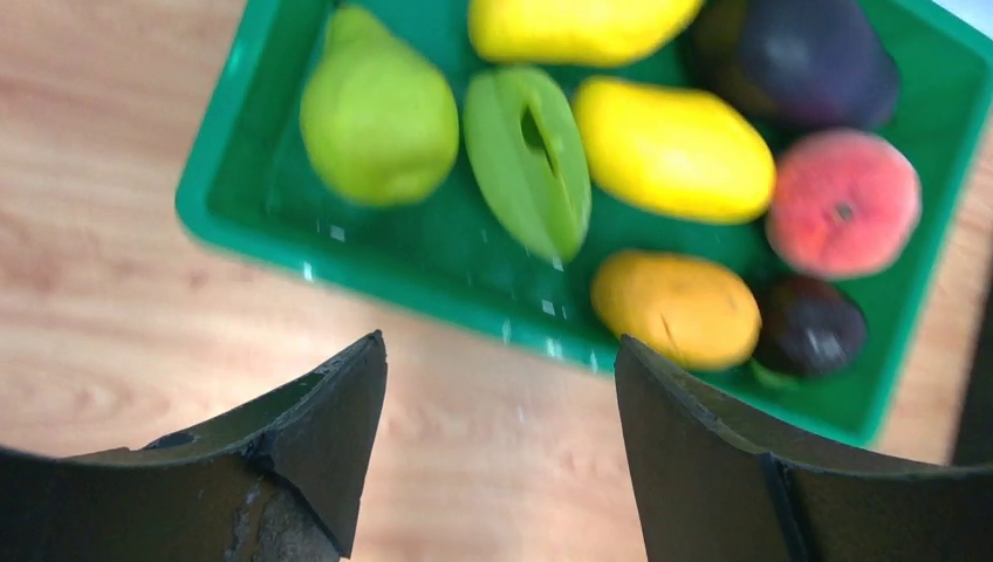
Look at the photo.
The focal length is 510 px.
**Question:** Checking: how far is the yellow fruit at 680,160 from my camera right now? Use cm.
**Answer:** 25.2 centimeters

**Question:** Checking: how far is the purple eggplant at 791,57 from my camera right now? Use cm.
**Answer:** 24.5 centimeters

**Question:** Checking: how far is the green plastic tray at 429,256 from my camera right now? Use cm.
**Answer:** 27.7 centimeters

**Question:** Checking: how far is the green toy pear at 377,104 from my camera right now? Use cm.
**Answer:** 20.2 centimeters

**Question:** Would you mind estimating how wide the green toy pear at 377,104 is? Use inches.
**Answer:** 2.6 inches

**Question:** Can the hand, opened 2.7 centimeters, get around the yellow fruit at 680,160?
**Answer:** No

